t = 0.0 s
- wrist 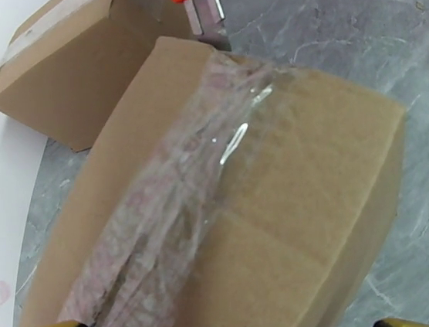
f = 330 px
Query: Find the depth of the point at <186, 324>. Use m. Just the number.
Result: 0.105
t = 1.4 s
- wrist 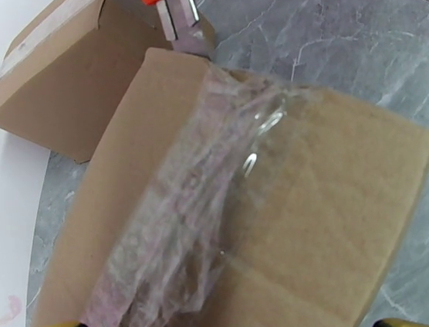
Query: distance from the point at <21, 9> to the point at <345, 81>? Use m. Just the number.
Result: 0.519
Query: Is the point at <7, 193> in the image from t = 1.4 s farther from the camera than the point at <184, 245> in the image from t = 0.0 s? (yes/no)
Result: Yes
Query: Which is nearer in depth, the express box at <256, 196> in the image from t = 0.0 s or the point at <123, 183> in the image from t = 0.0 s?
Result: express box at <256, 196> in the image from t = 0.0 s
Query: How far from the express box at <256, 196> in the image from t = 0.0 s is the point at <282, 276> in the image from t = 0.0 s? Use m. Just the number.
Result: 0.029
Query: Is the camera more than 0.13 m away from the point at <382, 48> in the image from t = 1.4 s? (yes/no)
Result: Yes
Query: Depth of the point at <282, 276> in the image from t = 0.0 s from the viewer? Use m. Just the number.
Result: 0.097
